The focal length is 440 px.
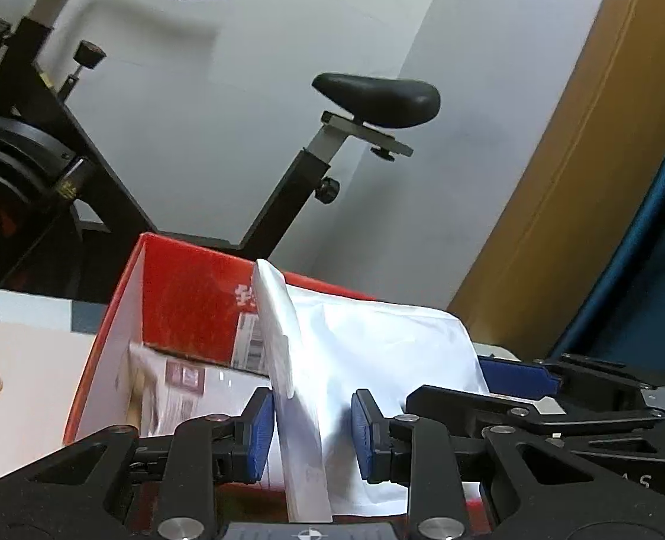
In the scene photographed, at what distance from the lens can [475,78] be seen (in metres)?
0.84

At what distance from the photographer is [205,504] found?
0.212 feet

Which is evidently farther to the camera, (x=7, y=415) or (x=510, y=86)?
(x=510, y=86)

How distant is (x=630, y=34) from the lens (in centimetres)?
52.4

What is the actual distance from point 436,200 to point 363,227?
0.901ft

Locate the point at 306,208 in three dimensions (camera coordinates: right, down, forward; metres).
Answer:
(-0.073, -0.172, 1.229)

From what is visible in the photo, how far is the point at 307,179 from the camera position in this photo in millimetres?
860

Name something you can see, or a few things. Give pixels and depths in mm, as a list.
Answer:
- puffy white pouch (378, 364): 180 mm
- open red strawberry box (195, 293): 381 mm
- printed label (186, 374): 305 mm

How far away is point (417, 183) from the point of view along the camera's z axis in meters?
0.97

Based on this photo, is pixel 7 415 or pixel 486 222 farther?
pixel 486 222

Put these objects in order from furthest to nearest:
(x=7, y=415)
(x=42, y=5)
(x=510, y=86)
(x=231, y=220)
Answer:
(x=231, y=220) > (x=510, y=86) > (x=42, y=5) > (x=7, y=415)

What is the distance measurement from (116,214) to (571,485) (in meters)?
0.84

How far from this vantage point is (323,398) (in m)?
0.16

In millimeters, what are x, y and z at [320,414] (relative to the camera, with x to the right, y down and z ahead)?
(-4, 51, 152)

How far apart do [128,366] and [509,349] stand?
29.23 inches

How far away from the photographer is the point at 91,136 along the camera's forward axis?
904mm

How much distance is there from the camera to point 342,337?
0.585ft

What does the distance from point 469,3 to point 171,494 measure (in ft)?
3.65
